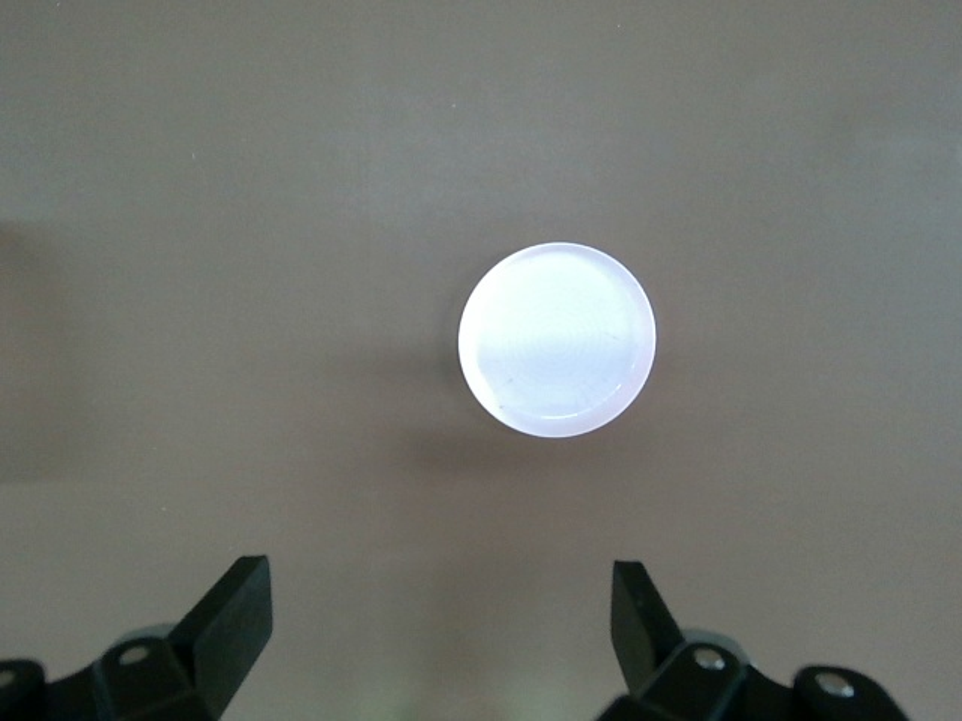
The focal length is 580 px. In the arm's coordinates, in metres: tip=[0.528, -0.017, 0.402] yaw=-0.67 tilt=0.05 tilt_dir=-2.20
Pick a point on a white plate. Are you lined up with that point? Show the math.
White plate: at (556, 334)
Spot straight below the gripper: (468, 357)
Gap right in the image ≈ 0.085 m
Gap up in the image ≈ 0.019 m
Image right, in the arm's axes = (cos(yaw), sin(yaw)) = (cos(-0.67), sin(-0.67)) = (0.784, -0.621)
Image up, in the arm's axes = (-sin(yaw), cos(yaw)) = (0.621, 0.784)
Move = gap right * image right + gap up * image up = 0.085 * (0.784, -0.621) + 0.019 * (0.621, 0.784) = (0.078, -0.038) m
Goal = tip + move = (0.528, -0.017) + (0.078, -0.038) = (0.606, -0.055) m
Distance to move = sqrt(0.078^2 + (-0.038)^2) = 0.087 m
Lined up (within 0.02 m)? 0.087 >= 0.02, so no
